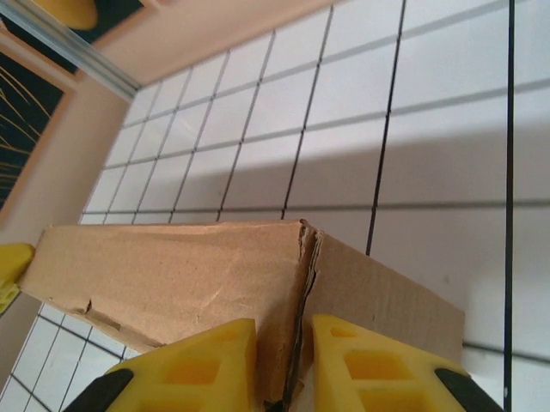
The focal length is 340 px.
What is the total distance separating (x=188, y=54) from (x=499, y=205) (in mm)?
618

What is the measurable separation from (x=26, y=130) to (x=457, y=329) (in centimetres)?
78.7

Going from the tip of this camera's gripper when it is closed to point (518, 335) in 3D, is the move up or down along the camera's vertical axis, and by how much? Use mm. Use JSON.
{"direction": "down", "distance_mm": 43}

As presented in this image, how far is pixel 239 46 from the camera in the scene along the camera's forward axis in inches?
22.27

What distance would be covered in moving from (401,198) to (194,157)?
12.78 inches

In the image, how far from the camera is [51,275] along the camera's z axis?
0.727 ft

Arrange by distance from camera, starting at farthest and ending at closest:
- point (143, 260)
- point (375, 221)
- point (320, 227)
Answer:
1. point (320, 227)
2. point (375, 221)
3. point (143, 260)

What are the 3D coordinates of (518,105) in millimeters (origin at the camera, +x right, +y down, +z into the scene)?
(190, -81, 262)

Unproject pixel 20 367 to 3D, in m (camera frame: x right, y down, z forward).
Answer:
(-0.430, 0.267, 0.568)

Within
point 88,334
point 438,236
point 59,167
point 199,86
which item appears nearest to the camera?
point 438,236

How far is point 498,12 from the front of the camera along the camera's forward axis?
30.4cm

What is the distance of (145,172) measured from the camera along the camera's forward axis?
584mm

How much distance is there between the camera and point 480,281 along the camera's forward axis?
0.230 metres

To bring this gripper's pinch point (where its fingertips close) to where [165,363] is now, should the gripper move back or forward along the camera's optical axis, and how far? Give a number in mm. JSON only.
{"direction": "back", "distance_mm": 26}

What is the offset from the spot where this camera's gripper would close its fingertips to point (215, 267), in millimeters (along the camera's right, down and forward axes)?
(-23, -14, 25)

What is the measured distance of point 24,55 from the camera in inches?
26.08

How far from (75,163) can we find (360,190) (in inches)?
25.63

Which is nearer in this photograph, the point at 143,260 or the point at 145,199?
the point at 143,260

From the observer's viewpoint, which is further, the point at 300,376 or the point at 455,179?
the point at 455,179

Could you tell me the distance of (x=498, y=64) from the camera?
0.285 m

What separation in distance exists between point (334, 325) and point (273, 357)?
1.9 centimetres

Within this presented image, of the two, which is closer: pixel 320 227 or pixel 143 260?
pixel 143 260

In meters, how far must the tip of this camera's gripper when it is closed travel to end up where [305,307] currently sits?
0.010

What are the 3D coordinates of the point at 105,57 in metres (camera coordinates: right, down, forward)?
(-0.376, -0.337, 0.747)

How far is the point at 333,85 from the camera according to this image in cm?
39.3

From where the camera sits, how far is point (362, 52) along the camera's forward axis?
1.271 feet

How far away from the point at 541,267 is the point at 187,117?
0.517 m
